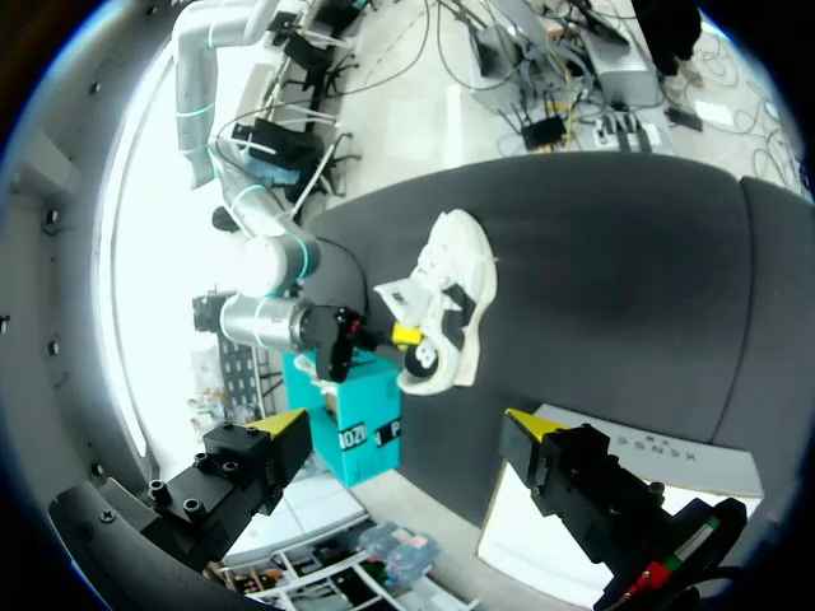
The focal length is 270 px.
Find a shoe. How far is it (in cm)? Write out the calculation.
Position in the image: (456, 273)
Edges: (440, 390), (461, 211)
Size in pixels = sqrt((461 - 440)**2 + (390 - 211)**2) = 180 px
Real size ~ 27.4 cm
Distance from the camera = focal length * real size / size in pixels = 270 * 27.4 / 180 = 41.1 cm
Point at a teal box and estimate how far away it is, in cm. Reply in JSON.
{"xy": [354, 419], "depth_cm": 50.4}
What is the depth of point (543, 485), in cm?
6.9
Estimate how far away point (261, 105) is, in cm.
214.9
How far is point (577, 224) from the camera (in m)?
0.286
